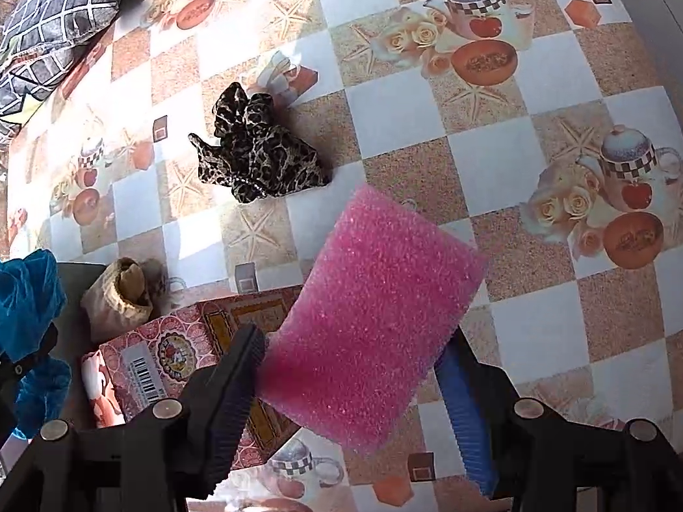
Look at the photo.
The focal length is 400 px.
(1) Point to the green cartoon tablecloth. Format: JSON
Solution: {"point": null}
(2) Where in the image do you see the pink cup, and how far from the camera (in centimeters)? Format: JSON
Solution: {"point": null, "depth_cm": null}
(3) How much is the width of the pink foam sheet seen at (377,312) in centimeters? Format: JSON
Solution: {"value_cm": 4.2}
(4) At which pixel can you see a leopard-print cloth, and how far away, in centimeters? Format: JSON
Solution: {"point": [258, 156], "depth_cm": 28.1}
